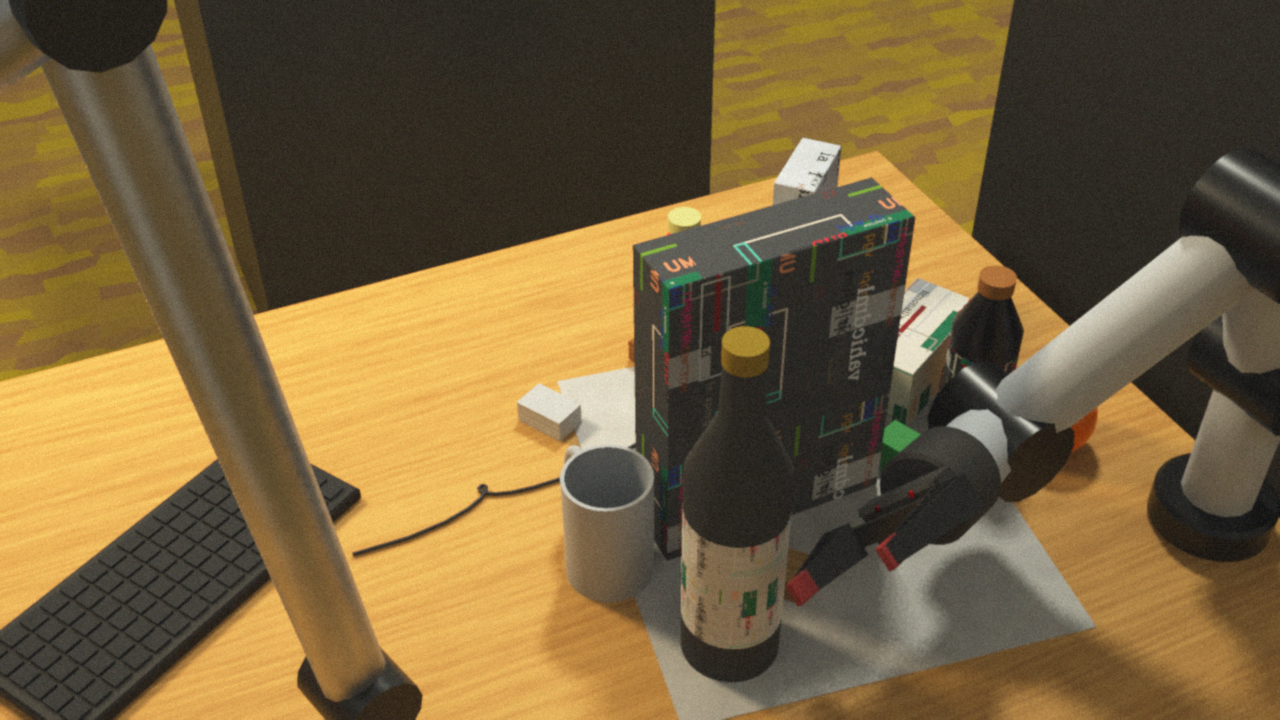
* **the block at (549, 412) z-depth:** 48.7 in
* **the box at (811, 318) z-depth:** 40.6 in
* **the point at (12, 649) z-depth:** 41.5 in
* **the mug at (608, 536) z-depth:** 41.4 in
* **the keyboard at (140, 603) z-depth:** 42.6 in
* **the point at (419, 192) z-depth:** 98.0 in
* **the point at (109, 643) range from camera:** 41.6 in
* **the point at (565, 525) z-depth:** 42.3 in
